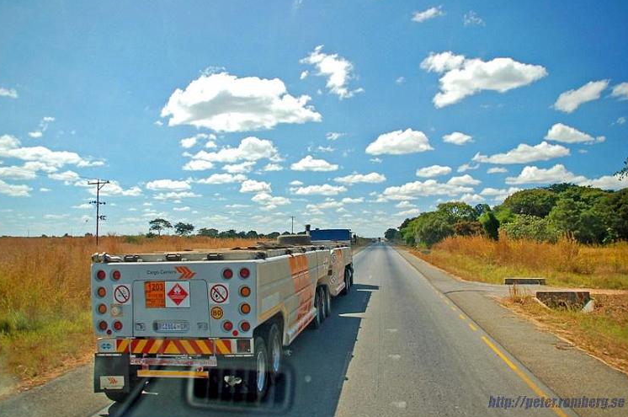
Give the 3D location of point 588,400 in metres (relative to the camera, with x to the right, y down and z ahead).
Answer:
(3.46, 2.43, 6.71)

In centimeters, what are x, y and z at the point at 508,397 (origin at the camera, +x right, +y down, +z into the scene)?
(253, 245, 689)

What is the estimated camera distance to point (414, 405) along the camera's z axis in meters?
6.52

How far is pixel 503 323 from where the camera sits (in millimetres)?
13290

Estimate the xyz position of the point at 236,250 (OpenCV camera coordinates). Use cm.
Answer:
(-121, 66, 829)

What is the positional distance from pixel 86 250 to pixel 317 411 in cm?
1600

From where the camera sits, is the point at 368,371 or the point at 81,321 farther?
the point at 81,321

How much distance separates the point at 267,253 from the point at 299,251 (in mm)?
2847

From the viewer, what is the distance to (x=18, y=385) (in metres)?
7.44

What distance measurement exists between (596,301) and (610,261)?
13921 millimetres

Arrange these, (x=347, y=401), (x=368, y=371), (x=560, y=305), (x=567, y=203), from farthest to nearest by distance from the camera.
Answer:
(x=567, y=203) > (x=560, y=305) > (x=368, y=371) > (x=347, y=401)

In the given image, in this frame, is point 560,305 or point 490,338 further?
point 560,305

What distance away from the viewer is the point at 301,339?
36.5ft

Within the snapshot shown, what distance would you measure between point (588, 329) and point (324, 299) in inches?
247

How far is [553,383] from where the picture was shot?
24.8 ft

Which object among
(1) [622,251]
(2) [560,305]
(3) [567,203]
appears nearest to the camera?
(2) [560,305]

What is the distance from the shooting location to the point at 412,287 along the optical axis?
74.5 ft

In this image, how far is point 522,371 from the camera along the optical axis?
328 inches

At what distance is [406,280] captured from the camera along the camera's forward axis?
1057 inches

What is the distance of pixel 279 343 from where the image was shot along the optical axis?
8.01 m

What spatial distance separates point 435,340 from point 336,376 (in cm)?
357

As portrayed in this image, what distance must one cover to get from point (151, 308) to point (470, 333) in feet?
24.9

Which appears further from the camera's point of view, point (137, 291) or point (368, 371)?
point (368, 371)
